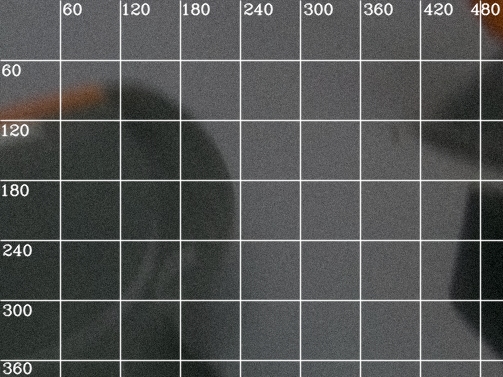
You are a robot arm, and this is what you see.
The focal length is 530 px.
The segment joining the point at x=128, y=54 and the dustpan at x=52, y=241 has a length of 15.2 centimeters.
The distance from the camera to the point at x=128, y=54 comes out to 30.5 centimeters.
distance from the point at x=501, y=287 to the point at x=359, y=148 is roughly 19.9 centimeters
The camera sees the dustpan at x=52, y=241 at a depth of 19.0 centimeters.
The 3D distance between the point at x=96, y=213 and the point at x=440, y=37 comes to 30.9 centimeters.
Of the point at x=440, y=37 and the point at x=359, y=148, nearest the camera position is the point at x=359, y=148.
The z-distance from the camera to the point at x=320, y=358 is 18.3 centimeters.
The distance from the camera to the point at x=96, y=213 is 20.5 centimeters.
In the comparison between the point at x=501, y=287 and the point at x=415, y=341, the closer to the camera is the point at x=501, y=287.
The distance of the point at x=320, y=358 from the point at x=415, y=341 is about 3.7 centimeters.
